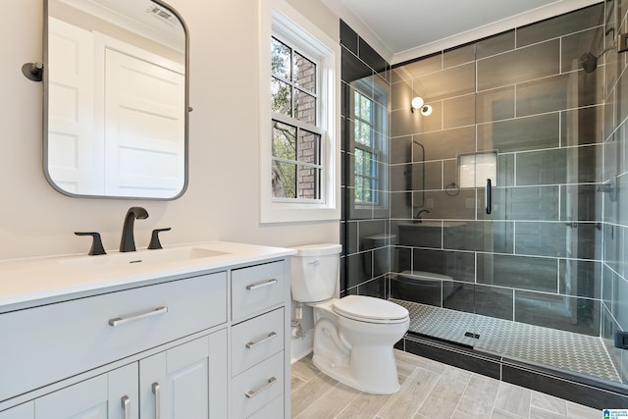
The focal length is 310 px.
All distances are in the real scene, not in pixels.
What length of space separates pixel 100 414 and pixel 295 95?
6.61 ft

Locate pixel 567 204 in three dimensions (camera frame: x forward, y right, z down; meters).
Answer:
(2.45, 2.03, -0.04)

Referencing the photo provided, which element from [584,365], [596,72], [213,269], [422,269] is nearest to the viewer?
[213,269]

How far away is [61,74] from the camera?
1042mm

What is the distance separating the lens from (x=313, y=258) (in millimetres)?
1912

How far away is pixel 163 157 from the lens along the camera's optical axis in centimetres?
133

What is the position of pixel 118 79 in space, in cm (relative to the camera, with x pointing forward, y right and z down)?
(119, -76, -50)

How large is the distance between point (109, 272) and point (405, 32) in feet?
9.54

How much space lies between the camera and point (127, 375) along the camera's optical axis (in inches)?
30.6

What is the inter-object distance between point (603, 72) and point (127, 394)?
10.7 ft

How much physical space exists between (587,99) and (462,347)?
210cm

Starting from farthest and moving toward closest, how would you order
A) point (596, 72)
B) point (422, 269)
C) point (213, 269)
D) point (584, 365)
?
point (422, 269) → point (596, 72) → point (584, 365) → point (213, 269)

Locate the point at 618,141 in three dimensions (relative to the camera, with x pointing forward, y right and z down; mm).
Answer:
(1838, 1827, -406)

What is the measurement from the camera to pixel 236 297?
105 cm

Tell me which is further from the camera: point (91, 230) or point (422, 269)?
point (422, 269)

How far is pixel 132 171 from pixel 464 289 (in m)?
2.83

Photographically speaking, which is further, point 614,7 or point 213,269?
point 614,7

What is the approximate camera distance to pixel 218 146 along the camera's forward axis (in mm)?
1568

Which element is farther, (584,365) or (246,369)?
(584,365)

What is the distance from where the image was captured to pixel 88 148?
1.12m

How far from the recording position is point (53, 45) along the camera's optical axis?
1028 millimetres

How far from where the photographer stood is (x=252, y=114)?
1744mm

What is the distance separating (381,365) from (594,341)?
1726 millimetres
